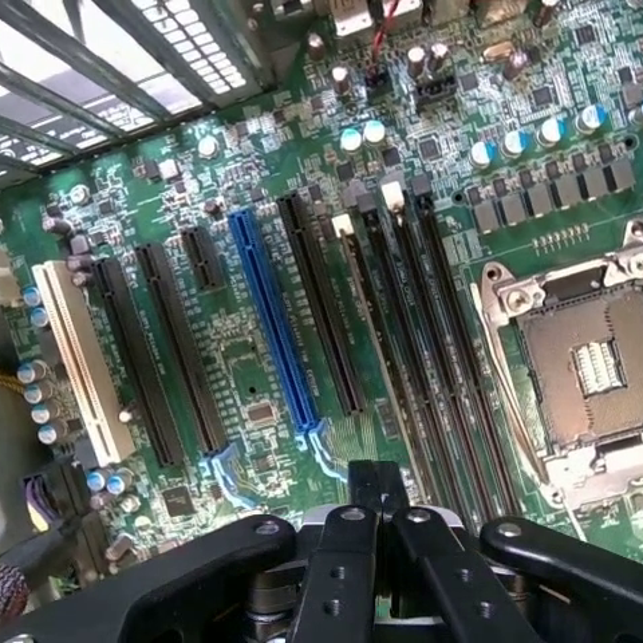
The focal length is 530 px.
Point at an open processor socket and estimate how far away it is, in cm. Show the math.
Pixel: (595, 369)
Opposite edges: (571, 267), (632, 484)
Size in the image = √((632 − 571)² + (484 − 267)²) = 225 px
Physical size ≈ 8.5 cm
Distance from the camera = focal length × physical size / size in the image = 530 × 8.5 / 225 = 20.0 cm
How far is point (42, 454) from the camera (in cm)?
23.2
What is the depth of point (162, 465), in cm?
21.7
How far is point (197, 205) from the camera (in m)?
0.216
